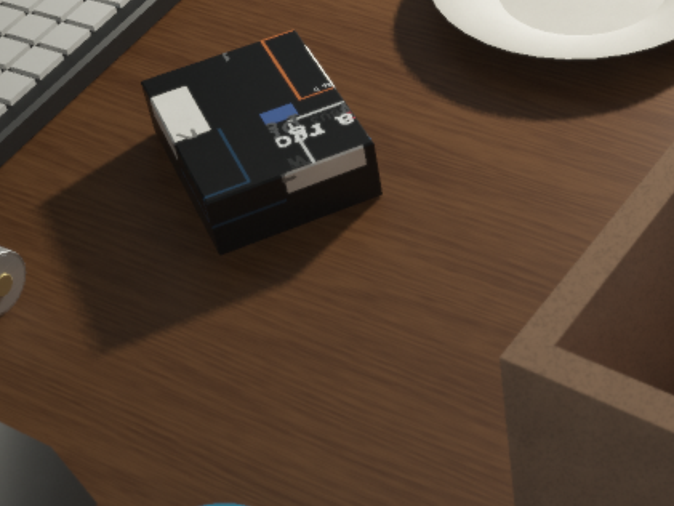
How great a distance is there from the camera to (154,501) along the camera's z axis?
0.508 meters

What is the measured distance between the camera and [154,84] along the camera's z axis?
2.058 ft

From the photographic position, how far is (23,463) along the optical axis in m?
0.351

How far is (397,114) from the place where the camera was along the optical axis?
0.636m

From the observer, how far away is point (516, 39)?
2.105 feet

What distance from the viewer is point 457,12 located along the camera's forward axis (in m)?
0.660
